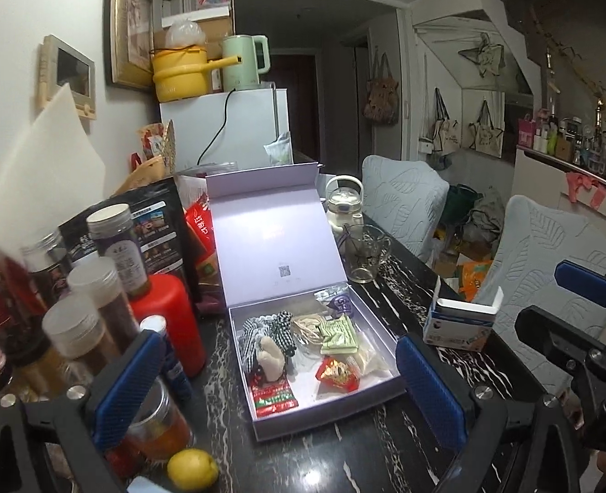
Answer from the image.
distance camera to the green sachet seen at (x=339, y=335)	40cm
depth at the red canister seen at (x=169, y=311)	32cm
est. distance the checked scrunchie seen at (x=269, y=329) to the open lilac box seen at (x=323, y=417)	15cm
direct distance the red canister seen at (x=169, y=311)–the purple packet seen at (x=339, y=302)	28cm
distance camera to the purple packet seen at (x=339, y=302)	47cm
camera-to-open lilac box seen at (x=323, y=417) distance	31cm
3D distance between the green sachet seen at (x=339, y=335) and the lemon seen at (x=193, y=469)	28cm
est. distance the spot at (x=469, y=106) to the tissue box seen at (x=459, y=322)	239cm
